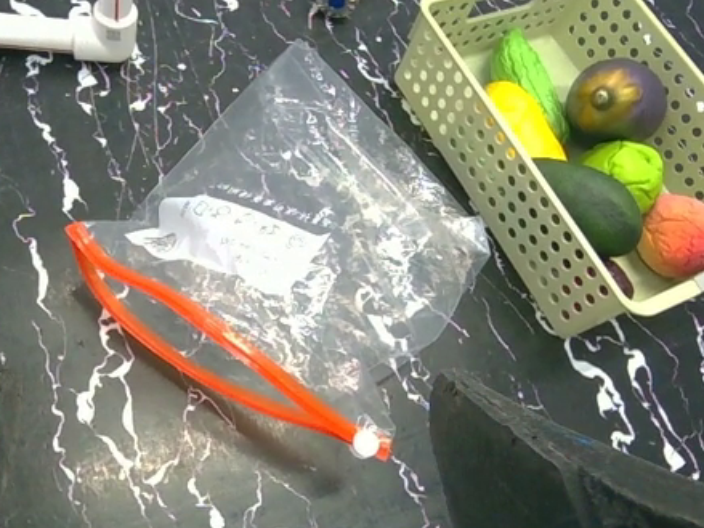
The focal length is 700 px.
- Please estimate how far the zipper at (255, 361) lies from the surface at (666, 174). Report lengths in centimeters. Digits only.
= 45.5
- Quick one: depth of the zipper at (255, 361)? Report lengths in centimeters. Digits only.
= 38.7
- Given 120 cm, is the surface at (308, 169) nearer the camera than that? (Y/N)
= Y.
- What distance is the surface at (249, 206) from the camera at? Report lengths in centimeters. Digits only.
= 43.6
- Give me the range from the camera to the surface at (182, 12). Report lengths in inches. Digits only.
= 23.7
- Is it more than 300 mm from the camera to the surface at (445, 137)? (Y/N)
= Y.
